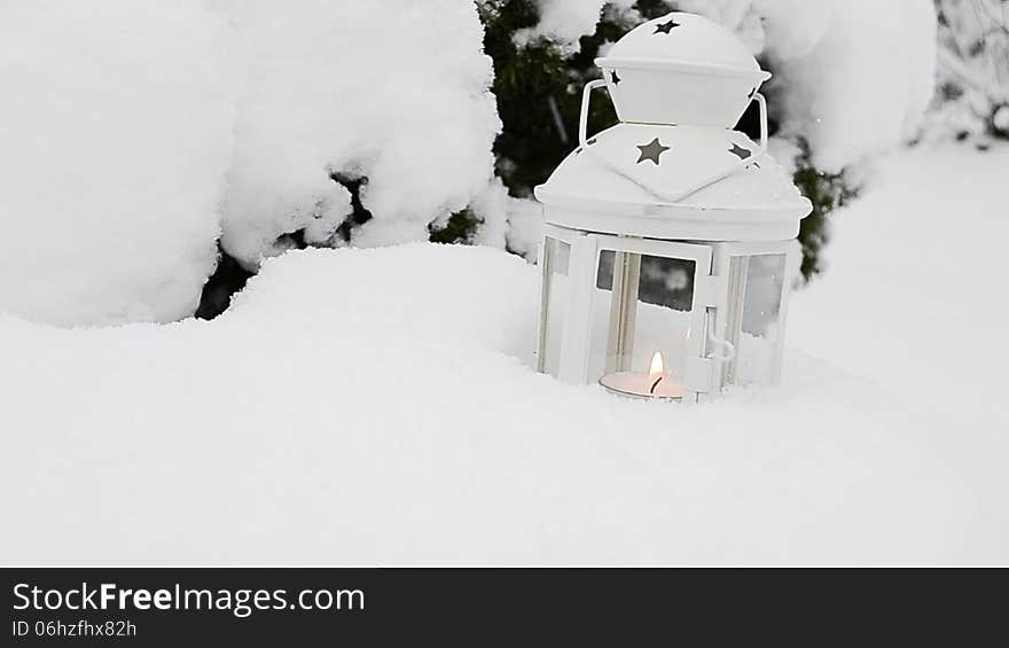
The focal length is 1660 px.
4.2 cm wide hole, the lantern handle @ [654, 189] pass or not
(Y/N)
N

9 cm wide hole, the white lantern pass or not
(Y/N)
N

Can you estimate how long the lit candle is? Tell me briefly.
The span of the lit candle along its longest direction is 4.1 cm.

